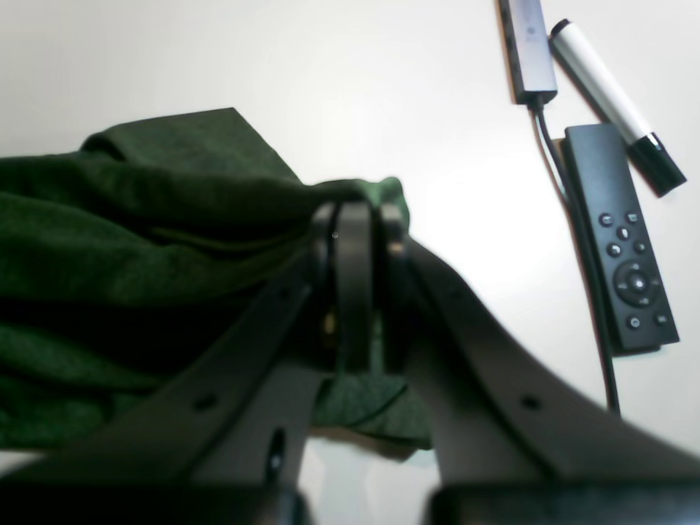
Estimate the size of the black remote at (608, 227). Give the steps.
Physical size ≈ 15.4 cm
Endpoints: (580, 126), (644, 351)
Size in pixels = √((644 - 580)² + (351 - 126)²) = 234 px
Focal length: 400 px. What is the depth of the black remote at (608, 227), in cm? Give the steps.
Depth = focal length · physical size / size in pixels = 400 · 15.4 / 234 = 26.3 cm
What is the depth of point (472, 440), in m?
0.06
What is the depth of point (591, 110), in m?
0.29
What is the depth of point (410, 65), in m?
0.29
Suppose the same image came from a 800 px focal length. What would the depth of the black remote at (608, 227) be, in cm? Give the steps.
Depth = focal length · physical size / size in pixels = 800 · 15.4 / 234 = 52.6 cm
